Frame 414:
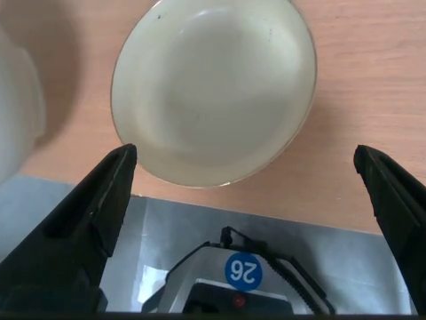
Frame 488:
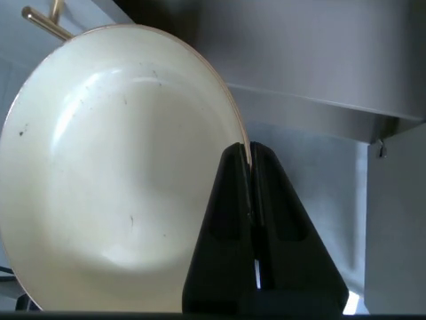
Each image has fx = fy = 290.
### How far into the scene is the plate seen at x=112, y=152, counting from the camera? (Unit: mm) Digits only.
175

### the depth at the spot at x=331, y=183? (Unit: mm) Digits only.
811

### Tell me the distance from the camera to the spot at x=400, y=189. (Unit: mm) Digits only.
467

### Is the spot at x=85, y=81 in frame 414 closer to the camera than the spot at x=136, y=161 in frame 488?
no

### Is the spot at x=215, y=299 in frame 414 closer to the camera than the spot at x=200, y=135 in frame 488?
no

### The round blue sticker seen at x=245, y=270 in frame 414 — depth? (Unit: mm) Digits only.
760

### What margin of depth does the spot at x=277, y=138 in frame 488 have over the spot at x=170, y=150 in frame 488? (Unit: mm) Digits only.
692

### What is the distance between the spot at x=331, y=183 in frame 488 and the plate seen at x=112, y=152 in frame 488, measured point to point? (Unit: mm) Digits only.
754

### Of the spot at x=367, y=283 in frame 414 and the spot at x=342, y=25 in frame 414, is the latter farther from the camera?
no

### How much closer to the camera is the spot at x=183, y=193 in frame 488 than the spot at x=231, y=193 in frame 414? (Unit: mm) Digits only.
47

